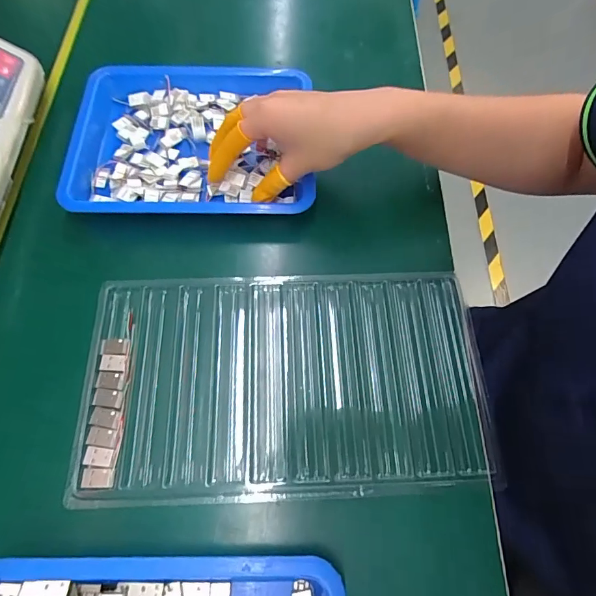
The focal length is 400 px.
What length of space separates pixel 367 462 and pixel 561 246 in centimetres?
111.7

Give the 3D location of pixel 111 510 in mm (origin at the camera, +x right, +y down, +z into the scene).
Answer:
(-124, 141, 267)

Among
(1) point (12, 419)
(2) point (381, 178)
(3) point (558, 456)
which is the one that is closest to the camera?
(3) point (558, 456)

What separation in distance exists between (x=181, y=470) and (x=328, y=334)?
144mm

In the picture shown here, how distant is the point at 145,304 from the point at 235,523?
6.79 inches

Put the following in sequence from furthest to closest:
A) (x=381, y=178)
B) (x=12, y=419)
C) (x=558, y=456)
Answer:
(x=381, y=178), (x=12, y=419), (x=558, y=456)

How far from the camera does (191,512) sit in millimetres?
268

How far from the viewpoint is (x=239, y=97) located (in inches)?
16.09

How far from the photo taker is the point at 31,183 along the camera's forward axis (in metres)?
0.370

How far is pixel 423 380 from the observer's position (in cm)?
31.1

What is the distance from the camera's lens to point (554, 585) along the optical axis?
28.9 centimetres

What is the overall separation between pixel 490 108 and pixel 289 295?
0.218 metres

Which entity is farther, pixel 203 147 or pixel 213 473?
pixel 203 147

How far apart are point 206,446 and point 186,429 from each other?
2.0 centimetres

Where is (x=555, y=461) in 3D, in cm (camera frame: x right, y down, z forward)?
(17.0, 10.8, 26.5)

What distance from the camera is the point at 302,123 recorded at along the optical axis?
11.73 inches

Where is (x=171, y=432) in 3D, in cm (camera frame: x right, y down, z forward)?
(-8.9, 9.5, 28.4)

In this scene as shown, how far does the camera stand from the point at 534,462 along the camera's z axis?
0.951ft

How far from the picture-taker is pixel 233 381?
0.301 m

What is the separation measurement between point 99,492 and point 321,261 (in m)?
0.249

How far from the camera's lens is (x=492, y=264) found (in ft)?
3.971

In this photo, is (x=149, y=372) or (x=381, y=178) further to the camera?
(x=381, y=178)

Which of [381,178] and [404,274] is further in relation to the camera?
[381,178]
